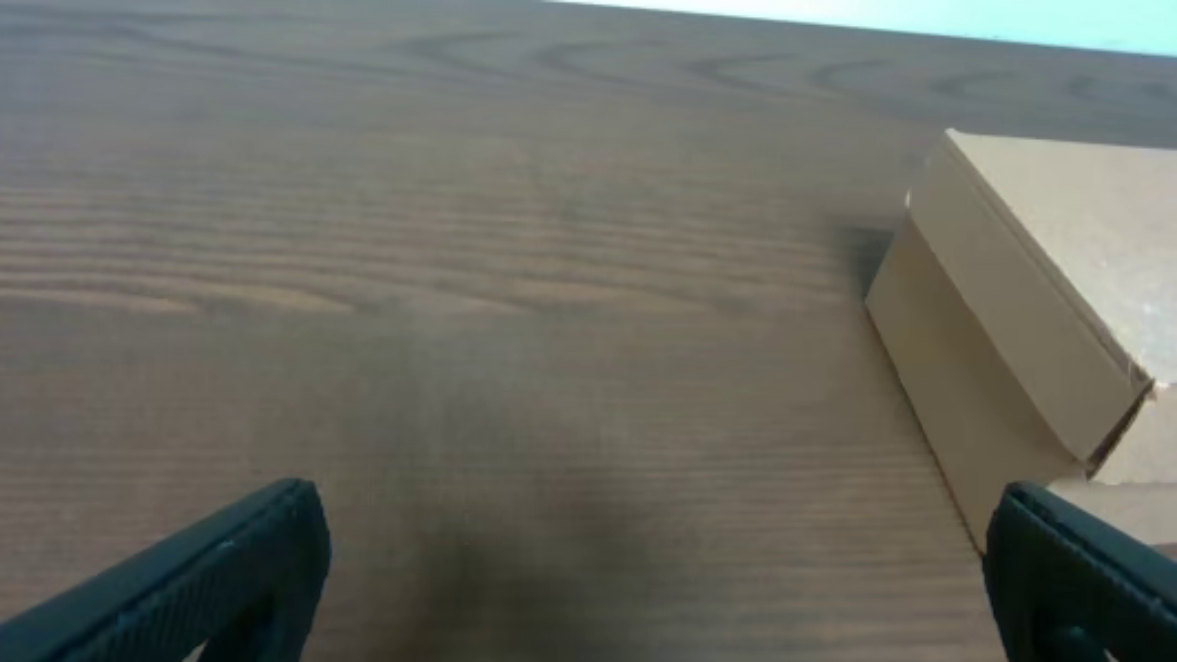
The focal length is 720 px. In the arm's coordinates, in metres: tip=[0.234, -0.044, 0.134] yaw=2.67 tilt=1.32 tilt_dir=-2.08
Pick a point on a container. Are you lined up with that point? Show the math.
Container: pixel (1144, 346)
Where the gripper would land if it went straight down: below the image
Offset right in the image ≈ 0.150 m
Offset up in the image ≈ 0.092 m
Image right, in the arm's axes = (cos(yaw), sin(yaw)) = (cos(2.67), sin(2.67)) = (-0.891, 0.454)
Image up, in the arm's axes = (-sin(yaw), cos(yaw)) = (-0.454, -0.891)
Move = offset right × image right + offset up × image up = 0.150 × (-0.891, 0.454) + 0.092 × (-0.454, -0.891) = (-0.175, -0.014) m
Target = tip + move = (0.234, -0.044) + (-0.175, -0.014) = (0.059, -0.058) m
Distance to move = √((-0.175)² + (-0.014)²) = 0.176 m
Lined up (within 0.02 m)? 0.176 ≥ 0.02, so no
